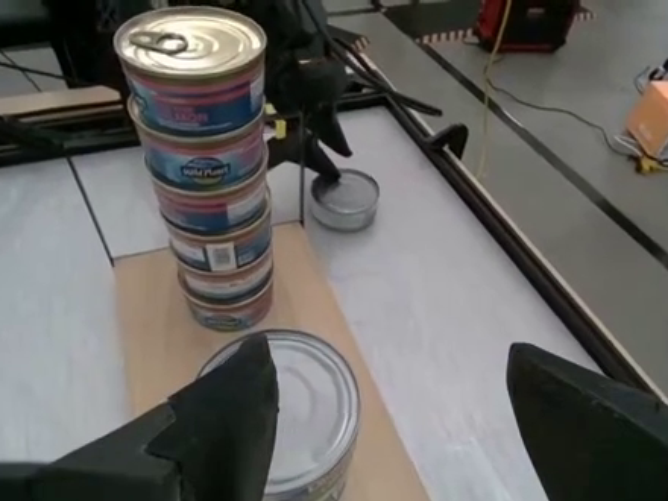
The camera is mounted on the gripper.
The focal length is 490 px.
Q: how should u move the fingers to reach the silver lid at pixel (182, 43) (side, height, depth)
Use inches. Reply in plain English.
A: In gripper coordinates, the offset from the fingertips to the silver lid at pixel (182, 43) is 4.4 inches to the left, 3.3 inches up and 8.9 inches forward.
